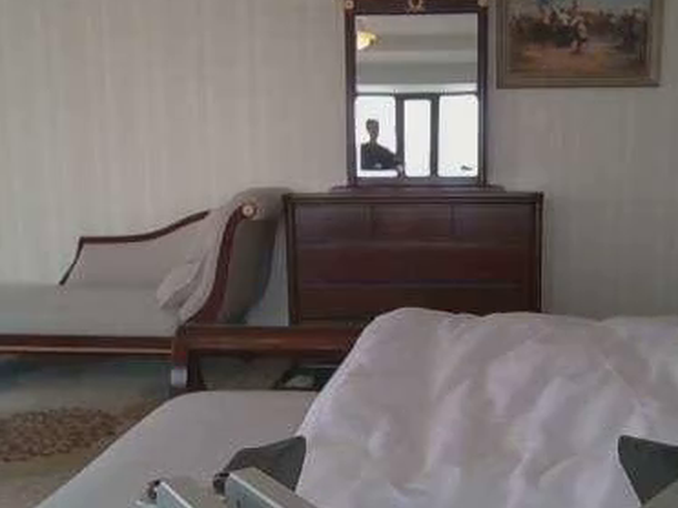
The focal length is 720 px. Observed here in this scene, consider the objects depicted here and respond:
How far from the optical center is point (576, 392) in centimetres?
106.4

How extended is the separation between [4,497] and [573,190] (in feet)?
9.090

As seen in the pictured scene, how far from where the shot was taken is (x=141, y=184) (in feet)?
12.810

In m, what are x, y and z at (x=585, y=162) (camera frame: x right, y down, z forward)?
(1.249, -0.462, 3.543)

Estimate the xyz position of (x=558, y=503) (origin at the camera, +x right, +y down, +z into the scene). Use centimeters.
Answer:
(23.1, 26.3, 72.5)

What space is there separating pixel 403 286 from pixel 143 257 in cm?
141.4

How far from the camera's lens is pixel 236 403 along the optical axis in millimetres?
1675

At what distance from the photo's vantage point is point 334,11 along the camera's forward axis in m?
3.652

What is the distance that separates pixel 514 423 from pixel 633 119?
294.1cm

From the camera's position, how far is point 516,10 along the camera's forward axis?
3.501m

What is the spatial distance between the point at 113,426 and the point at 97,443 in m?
0.166

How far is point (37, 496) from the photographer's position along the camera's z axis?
225.9cm

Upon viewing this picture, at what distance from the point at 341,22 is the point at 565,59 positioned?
1127mm

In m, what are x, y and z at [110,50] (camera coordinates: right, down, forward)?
(-1.147, -1.033, 3.851)

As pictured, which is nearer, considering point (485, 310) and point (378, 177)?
point (485, 310)

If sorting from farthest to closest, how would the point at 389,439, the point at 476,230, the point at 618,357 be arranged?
the point at 476,230 > the point at 618,357 > the point at 389,439

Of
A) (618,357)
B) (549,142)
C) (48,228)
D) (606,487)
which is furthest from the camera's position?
(48,228)

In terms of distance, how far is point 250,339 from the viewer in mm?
1827

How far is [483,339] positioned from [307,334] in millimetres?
542

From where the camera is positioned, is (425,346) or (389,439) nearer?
(389,439)

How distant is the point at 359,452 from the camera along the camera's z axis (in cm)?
84.5

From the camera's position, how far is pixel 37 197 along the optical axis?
3999 millimetres
